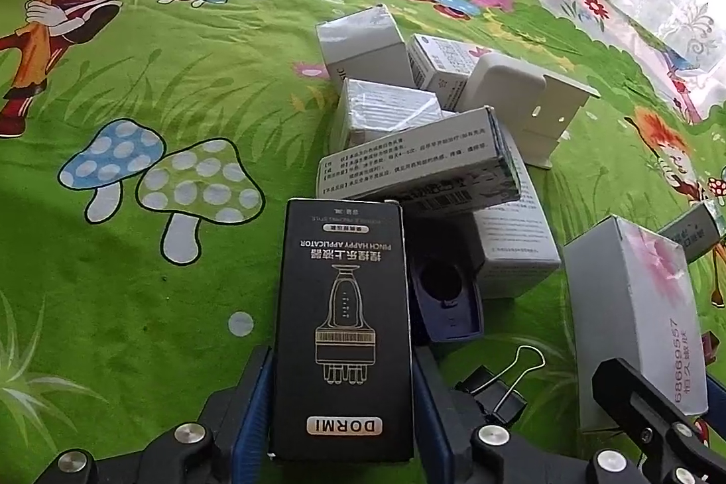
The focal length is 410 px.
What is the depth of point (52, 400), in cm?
11.6
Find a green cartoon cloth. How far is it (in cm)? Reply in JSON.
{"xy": [75, 156], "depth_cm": 16.8}
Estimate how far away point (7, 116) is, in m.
0.170
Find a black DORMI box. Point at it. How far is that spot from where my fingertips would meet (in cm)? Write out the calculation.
Where the fingertips would meet: pixel (337, 354), depth ~ 13.1 cm
Black DORMI box: pixel (344, 345), depth ~ 11.2 cm
Ahead = object depth - fingertip depth = 11.2 - 13.1 = -1.9 cm
Right of the fingertips ~ 0.2 cm
Down from the fingertips ~ -0.8 cm
Straight-line distance = sqrt(ahead**2 + right**2 + down**2) = sqrt((-1.9)**2 + 0.2**2 + (-0.8)**2) = 2.1 cm
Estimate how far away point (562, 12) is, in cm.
40.1
